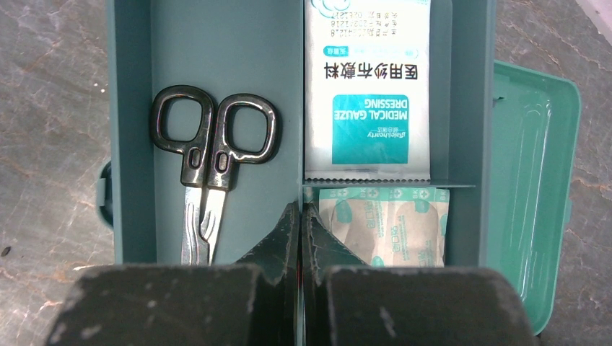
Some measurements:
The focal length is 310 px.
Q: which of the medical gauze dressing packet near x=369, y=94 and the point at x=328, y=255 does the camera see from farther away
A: the medical gauze dressing packet near x=369, y=94
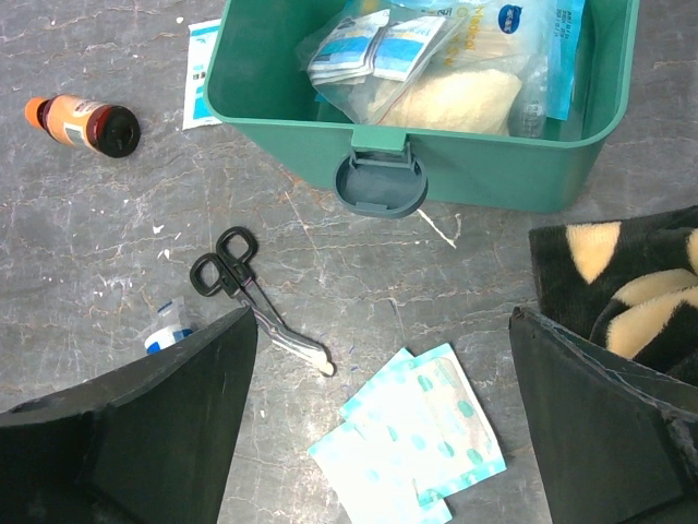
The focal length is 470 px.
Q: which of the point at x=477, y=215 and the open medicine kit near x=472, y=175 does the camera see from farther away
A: the point at x=477, y=215
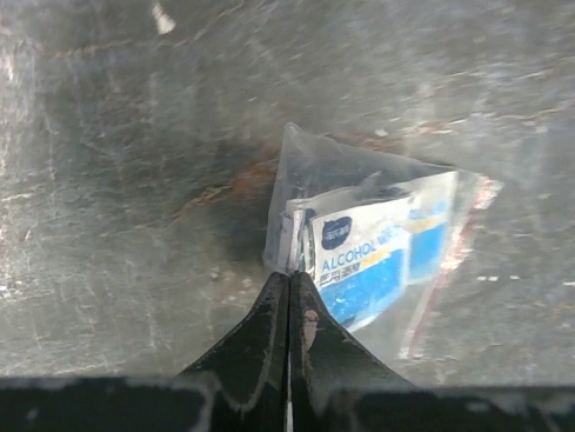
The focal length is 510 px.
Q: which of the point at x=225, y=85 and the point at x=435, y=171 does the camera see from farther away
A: the point at x=435, y=171
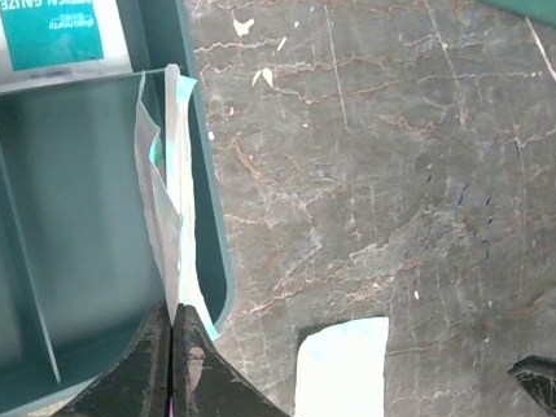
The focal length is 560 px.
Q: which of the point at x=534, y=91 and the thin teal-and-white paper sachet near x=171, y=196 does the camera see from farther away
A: the point at x=534, y=91
